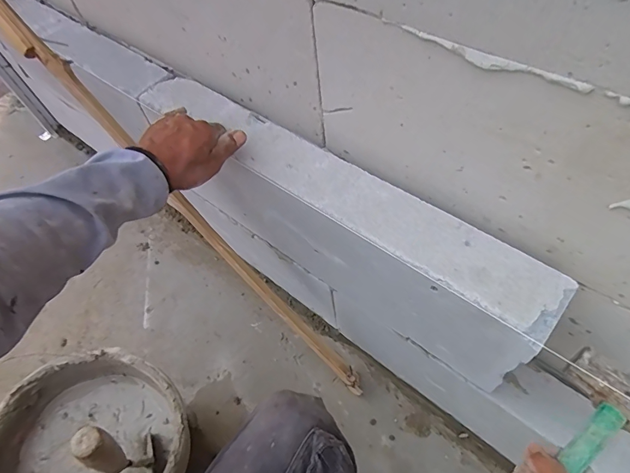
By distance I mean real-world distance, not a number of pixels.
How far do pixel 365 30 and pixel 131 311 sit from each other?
776 millimetres

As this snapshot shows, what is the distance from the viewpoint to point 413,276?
411 mm

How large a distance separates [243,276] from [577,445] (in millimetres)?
430

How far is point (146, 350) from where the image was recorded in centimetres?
82.1

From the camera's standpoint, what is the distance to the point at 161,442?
0.598 meters

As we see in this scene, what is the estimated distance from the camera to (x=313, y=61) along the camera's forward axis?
0.434m

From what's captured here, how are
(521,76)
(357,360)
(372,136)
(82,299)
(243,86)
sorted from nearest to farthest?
(521,76) < (372,136) < (243,86) < (357,360) < (82,299)

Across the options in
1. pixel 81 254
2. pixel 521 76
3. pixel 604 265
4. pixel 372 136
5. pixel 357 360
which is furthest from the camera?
pixel 357 360

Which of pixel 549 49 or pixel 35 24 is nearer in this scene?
pixel 549 49

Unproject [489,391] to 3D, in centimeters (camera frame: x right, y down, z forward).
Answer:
(21.5, 19.1, 49.2)

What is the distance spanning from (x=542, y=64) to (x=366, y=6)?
152 millimetres

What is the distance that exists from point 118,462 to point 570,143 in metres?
0.584

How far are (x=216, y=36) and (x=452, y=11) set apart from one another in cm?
33.7

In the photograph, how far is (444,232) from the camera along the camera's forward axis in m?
0.411

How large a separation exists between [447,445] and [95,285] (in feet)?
2.655

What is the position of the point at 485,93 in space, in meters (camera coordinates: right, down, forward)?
(0.140, -0.117, 0.327)

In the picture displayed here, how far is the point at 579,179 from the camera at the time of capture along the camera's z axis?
326mm

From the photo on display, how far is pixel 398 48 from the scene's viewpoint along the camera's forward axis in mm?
350

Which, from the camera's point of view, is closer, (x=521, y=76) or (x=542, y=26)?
(x=542, y=26)

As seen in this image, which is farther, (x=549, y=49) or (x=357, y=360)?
(x=357, y=360)

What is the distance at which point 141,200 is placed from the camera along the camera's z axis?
14.59 inches

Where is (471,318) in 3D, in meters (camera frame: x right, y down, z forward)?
(0.153, 0.080, 0.389)

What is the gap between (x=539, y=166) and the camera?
341 mm
